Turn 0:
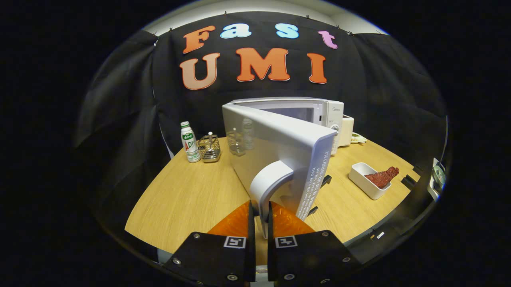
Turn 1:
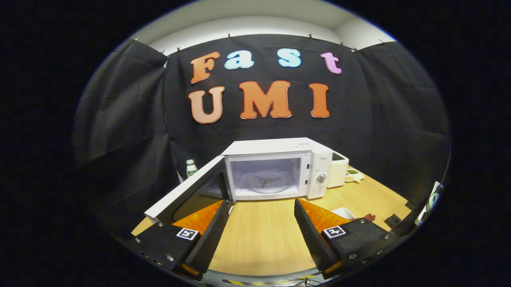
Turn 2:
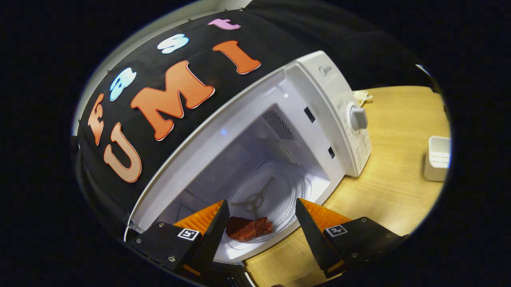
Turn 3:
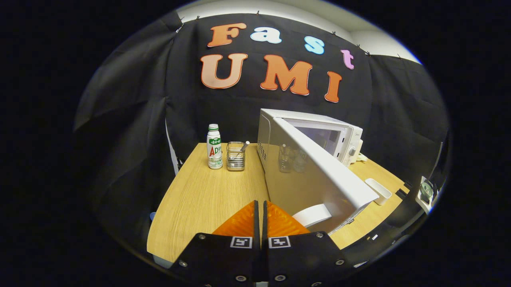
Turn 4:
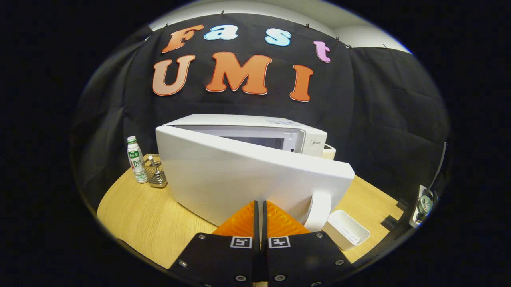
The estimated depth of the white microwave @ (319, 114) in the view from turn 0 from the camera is 410 millimetres.
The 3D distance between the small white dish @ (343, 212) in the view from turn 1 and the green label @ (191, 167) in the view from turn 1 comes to 664 millimetres.
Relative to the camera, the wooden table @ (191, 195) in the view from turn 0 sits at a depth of 333 millimetres.
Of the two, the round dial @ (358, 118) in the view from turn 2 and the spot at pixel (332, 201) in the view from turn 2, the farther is the spot at pixel (332, 201) in the view from turn 2.
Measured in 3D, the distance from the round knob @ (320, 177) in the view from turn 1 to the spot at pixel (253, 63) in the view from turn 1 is 933 millimetres.
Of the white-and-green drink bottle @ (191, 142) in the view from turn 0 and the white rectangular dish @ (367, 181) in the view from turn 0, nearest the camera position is the white rectangular dish.
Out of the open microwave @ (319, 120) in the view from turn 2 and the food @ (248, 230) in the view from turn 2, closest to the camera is the open microwave.
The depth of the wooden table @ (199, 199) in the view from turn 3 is 324 millimetres.
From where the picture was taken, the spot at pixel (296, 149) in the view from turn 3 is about 201 millimetres away.
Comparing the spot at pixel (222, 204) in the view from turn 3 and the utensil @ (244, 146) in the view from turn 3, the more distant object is the utensil @ (244, 146) in the view from turn 3.
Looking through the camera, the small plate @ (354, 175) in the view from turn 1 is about 565 millimetres away.
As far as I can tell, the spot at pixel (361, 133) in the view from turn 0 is 964 millimetres from the camera.
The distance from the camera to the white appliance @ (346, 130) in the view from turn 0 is 503 millimetres.
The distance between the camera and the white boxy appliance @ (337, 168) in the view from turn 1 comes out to 509 millimetres.
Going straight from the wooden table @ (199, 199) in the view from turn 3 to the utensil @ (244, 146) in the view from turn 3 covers 268 millimetres.
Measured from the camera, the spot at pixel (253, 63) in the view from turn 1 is 753 millimetres away.
